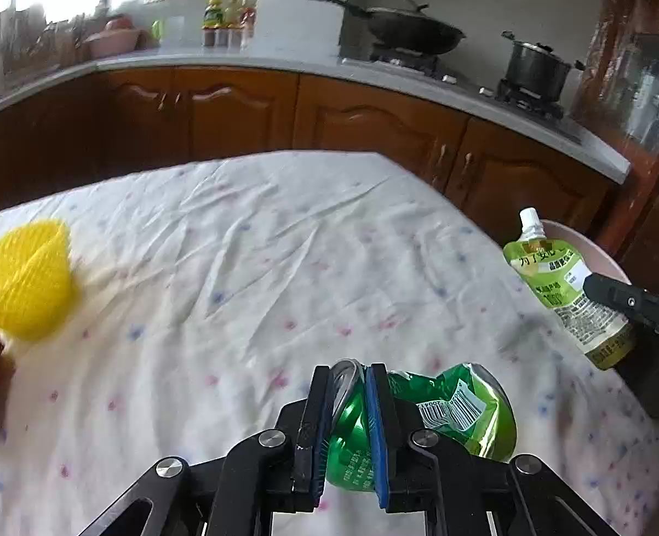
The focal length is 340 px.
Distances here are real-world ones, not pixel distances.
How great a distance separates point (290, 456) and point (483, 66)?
141.2 centimetres

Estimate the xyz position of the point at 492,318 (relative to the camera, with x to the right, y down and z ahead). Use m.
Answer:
(0.153, 0.046, 0.289)

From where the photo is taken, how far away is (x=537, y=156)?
72.7cm

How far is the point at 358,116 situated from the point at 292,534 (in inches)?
34.92

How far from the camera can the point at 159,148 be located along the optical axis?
1073 millimetres

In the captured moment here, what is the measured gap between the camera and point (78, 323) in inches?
8.62

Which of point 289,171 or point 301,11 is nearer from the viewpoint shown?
point 289,171

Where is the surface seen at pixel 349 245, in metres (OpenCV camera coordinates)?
(0.020, -0.023, 0.344)

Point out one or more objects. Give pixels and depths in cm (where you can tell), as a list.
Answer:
- crushed green can (445, 411): 11.1 cm
- yellow foam net (23, 285)
- tablecloth (231, 269): 29.4 cm

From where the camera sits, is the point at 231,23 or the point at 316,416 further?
the point at 231,23

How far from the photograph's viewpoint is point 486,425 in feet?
0.356

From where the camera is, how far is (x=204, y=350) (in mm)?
226

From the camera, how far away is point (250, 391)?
8.12 inches

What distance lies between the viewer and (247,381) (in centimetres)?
21.2

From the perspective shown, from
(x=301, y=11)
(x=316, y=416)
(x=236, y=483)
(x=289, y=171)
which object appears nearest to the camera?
(x=236, y=483)

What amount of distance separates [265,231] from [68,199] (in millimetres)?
298

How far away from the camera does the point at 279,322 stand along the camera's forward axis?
0.837ft
